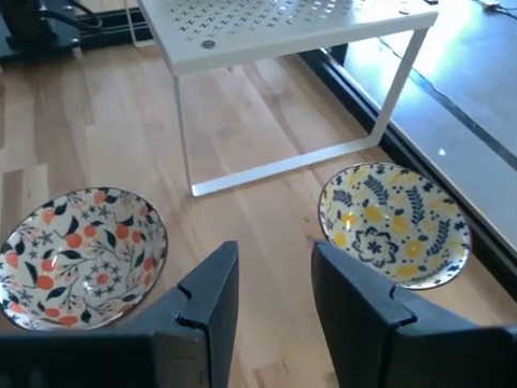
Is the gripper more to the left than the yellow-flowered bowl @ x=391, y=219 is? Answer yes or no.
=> yes
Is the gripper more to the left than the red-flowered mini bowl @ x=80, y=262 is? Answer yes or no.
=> no
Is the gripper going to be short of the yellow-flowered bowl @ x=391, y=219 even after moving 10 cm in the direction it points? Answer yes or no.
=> yes
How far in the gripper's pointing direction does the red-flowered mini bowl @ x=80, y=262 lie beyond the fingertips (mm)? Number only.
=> 159
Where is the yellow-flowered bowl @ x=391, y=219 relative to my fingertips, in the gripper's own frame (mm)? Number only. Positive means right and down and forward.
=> [125, 80, 201]
